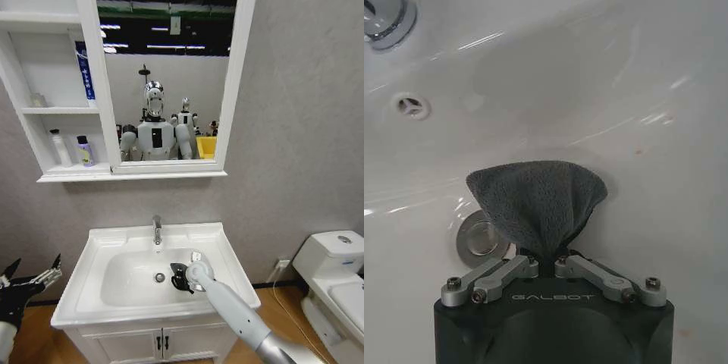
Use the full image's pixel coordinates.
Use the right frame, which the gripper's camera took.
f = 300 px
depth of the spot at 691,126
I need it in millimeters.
Around 218 mm.
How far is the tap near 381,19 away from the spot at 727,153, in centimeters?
Close to 26.8 cm.
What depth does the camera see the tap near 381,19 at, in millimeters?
About 213 mm.
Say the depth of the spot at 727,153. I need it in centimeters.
That's 20.9 cm.
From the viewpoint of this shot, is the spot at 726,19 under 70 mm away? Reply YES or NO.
NO
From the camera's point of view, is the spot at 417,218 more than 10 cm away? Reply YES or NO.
YES
